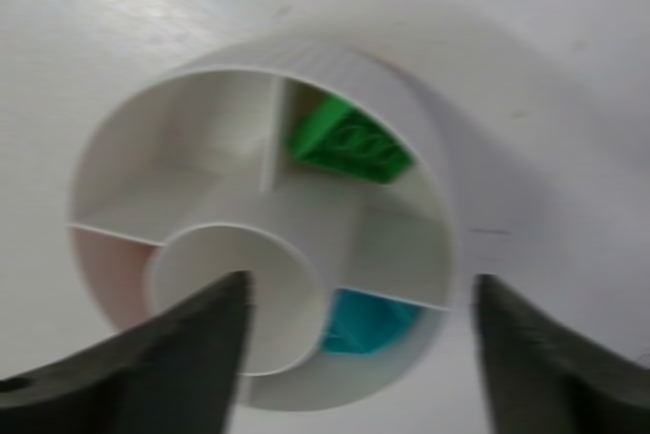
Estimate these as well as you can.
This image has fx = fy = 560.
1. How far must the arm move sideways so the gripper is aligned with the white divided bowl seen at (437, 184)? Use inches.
right 1
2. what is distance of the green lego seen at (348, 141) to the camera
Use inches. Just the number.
8
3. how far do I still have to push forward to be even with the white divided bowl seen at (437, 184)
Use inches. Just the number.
2
